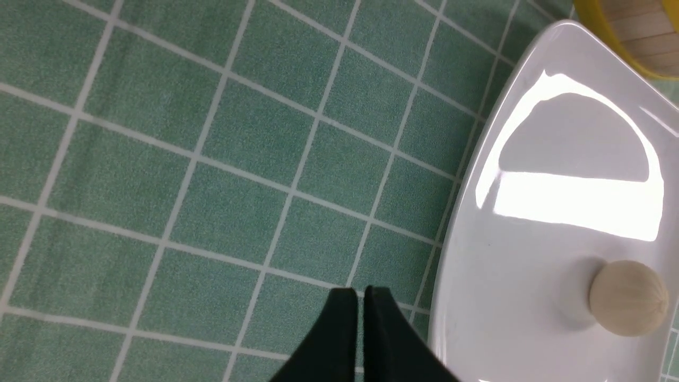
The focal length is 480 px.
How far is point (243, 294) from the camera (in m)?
0.223
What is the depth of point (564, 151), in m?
0.311
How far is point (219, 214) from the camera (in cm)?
21.5
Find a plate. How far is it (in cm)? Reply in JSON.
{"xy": [520, 255], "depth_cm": 29.7}
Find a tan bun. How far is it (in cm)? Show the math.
Position in the image: (628, 296)
Endpoints: (621, 335), (636, 261)
Apparent size = √((636 - 621)² + (335 - 261)²) = 76 px
Actual size ≈ 5.1 cm
Distance from the camera = focal length × actual size / apparent size = 480 × 5.1 / 76 = 32.2 cm
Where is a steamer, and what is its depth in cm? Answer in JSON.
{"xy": [631, 32], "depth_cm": 29.9}
